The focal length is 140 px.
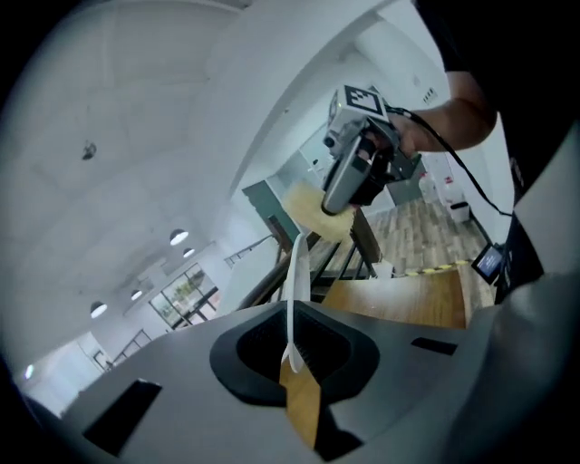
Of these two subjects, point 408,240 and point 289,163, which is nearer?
point 408,240

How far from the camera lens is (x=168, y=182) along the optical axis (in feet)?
8.79

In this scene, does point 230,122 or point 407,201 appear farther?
point 407,201

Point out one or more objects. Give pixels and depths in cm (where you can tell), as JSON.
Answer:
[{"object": "sponge", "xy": [313, 214], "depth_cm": 16.8}, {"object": "plate", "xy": [294, 290]}]

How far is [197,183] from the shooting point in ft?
10.24

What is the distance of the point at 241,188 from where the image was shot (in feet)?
11.31

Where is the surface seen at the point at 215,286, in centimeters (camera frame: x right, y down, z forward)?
(-342.6, 253.5, 574.3)

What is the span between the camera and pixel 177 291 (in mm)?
4873

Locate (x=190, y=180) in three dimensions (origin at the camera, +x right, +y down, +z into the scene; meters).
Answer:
(-2.736, -1.455, 3.242)

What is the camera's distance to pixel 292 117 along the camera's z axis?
2.69m

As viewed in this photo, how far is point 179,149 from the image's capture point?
7.299 ft

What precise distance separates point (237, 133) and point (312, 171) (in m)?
2.27

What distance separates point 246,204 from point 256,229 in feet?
2.37

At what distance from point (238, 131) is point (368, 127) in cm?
198.0

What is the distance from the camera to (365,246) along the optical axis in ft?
4.18

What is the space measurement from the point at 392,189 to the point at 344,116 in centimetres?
305.9

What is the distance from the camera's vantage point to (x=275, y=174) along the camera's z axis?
4.12 metres

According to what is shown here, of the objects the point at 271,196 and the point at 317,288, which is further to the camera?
the point at 271,196
